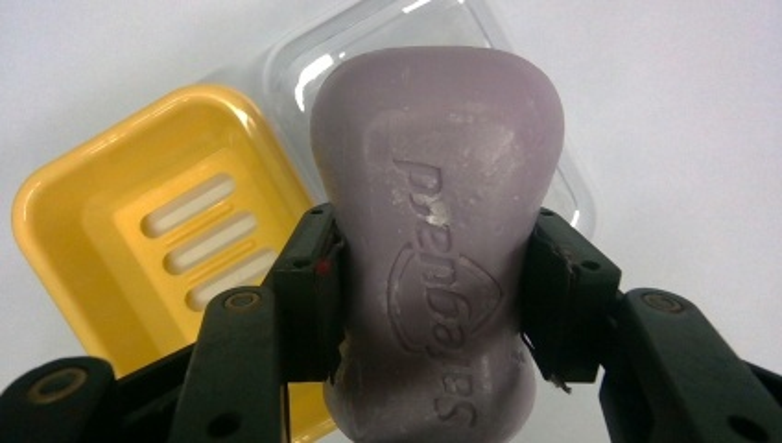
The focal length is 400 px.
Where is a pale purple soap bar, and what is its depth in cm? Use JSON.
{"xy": [438, 124], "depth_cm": 7.3}
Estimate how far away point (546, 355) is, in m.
0.077
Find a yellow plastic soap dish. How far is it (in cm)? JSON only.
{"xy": [155, 216], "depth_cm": 15.9}
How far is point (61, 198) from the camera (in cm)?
13.9
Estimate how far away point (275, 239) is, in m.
0.163
